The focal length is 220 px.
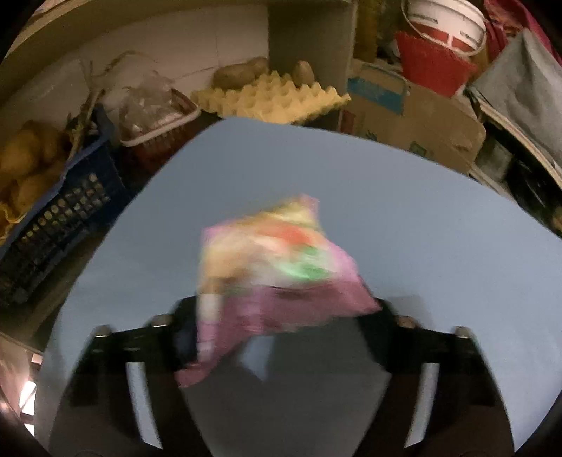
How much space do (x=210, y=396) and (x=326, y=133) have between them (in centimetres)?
23.8

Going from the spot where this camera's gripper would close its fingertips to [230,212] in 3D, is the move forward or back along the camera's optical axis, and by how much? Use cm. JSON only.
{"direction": "forward", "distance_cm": 2.1}

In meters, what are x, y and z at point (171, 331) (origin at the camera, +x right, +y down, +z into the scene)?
(-0.042, 0.041, 0.068)

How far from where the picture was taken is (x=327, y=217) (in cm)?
14.6

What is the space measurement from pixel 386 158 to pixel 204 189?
16.8cm

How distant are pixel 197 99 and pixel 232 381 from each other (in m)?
0.529

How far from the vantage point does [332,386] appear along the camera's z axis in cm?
8.2

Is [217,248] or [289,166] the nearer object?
[217,248]

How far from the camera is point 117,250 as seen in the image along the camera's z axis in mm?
132

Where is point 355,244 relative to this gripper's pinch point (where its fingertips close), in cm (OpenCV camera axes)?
(4.7, -2.3, 0.4)

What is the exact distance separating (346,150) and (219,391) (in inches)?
8.30

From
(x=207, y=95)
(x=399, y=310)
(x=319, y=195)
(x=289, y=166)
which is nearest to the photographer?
(x=399, y=310)

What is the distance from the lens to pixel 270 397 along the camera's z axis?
81mm

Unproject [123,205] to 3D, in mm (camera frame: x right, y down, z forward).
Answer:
(-213, -25, 236)

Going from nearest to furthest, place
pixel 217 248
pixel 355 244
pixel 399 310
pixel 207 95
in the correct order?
pixel 217 248 → pixel 399 310 → pixel 355 244 → pixel 207 95

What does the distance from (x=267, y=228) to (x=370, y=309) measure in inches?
2.08

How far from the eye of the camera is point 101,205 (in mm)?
212

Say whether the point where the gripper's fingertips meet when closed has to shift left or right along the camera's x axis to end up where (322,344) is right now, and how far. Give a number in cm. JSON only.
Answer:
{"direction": "right", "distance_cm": 2.0}

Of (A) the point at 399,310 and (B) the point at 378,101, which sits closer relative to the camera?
(A) the point at 399,310

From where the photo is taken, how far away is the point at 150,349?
5.5 cm

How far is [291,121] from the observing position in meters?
0.349

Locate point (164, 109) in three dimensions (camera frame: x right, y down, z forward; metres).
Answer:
(-0.176, -0.173, 0.262)

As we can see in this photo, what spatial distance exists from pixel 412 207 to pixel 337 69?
452 millimetres

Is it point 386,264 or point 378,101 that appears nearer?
point 386,264

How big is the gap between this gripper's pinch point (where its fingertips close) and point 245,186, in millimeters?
79

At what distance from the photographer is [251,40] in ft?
1.439

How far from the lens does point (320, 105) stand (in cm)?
39.6
